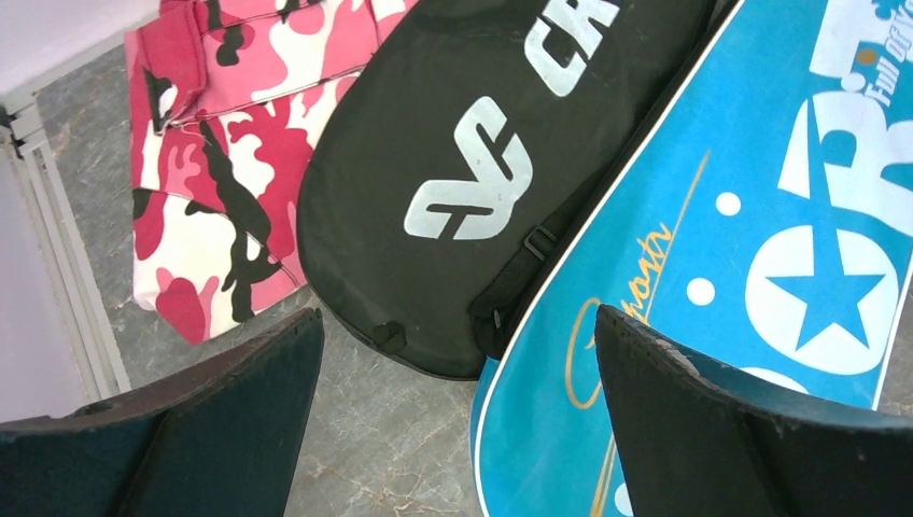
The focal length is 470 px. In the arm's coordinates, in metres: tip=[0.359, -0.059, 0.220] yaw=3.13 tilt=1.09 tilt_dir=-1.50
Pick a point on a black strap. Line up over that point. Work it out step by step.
Black strap: at (492, 311)
Spot straight below the gripper: (498, 336)
Error right in the image ≈ -0.004 m
Error up in the image ≈ 0.017 m
Image right, in the arm's axes = (cos(yaw), sin(yaw)) = (cos(3.13), sin(3.13)) = (-1.000, 0.012)
Image up, in the arm's axes = (-sin(yaw), cos(yaw)) = (-0.012, -1.000)
Move = error right × image right + error up × image up = -0.004 × (-1.000, 0.012) + 0.017 × (-0.012, -1.000) = (0.004, -0.017) m
Target = tip + move = (0.359, -0.059) + (0.004, -0.017) = (0.363, -0.076) m
Length of the move = √(0.004² + (-0.017)²) = 0.017 m
Lined up already (within 0.02 m)? 0.017 < 0.02, so yes
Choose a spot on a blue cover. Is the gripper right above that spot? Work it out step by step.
Blue cover: at (743, 242)
Spot straight below the gripper: (498, 336)
Error right in the image ≈ 0.161 m
Error up in the image ≈ 0.058 m
Image right, in the arm's axes = (cos(yaw), sin(yaw)) = (cos(3.13), sin(3.13)) = (-1.000, 0.012)
Image up, in the arm's axes = (-sin(yaw), cos(yaw)) = (-0.012, -1.000)
Move = error right × image right + error up × image up = 0.161 × (-1.000, 0.012) + 0.058 × (-0.012, -1.000) = (-0.162, -0.056) m
Target = tip + move = (0.359, -0.059) + (-0.162, -0.056) = (0.197, -0.115) m
Length of the move = √((-0.162)² + (-0.056)²) = 0.171 m
Lined up (within 0.02 m)? 0.171 ≥ 0.02, so no
